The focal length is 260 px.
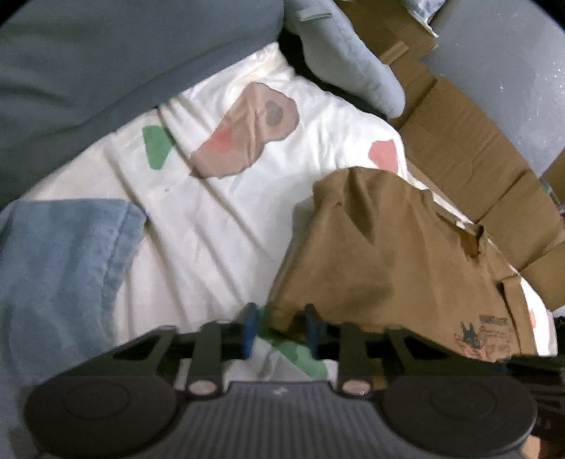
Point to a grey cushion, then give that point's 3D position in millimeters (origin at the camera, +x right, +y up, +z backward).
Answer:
(105, 63), at (-137, 146, -134)

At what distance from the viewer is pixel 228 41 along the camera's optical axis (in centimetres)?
20.8

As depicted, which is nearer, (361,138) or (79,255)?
(79,255)

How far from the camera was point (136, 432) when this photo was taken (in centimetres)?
3.8

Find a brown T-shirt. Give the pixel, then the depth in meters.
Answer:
[395, 261], 0.234 meters

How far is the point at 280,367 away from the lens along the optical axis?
143 mm

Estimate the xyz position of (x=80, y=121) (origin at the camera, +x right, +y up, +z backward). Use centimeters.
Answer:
(-16.3, 10.4, -15.1)

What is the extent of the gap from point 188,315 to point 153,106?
0.209 m

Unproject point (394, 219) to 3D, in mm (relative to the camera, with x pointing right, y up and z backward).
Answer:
(128, 31, -265)

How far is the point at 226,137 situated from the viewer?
0.795ft

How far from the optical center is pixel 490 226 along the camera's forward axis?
18.78 inches

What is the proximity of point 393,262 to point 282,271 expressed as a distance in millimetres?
118

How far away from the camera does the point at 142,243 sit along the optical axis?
16.1 cm

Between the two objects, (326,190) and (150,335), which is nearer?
(150,335)

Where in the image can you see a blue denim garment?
[63,268]

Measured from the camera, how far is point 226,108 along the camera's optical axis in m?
0.237

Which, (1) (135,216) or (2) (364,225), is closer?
(1) (135,216)

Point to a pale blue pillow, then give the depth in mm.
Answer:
(346, 67), 278 mm

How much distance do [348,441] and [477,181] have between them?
632mm

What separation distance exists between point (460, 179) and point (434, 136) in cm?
11.5

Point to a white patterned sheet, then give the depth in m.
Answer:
[219, 219], 0.191 m

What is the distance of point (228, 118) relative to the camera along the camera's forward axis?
240mm
